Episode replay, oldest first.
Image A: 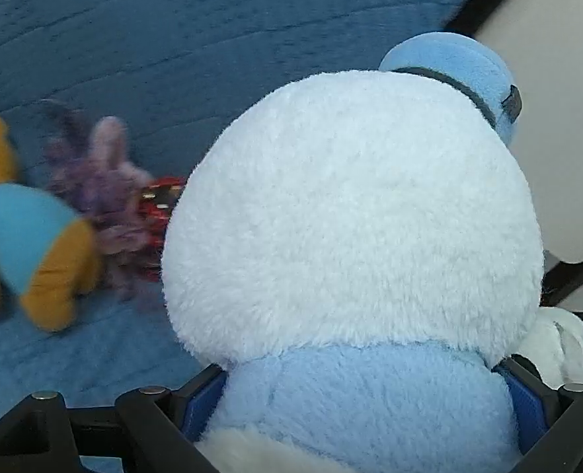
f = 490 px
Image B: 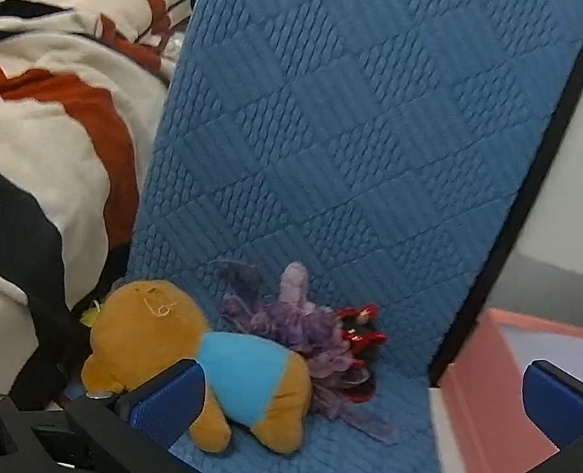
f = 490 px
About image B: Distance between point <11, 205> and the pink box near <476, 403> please About 19.0 in
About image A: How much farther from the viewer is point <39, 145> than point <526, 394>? About 13.5 in
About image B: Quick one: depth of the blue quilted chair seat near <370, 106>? About 18.0 in
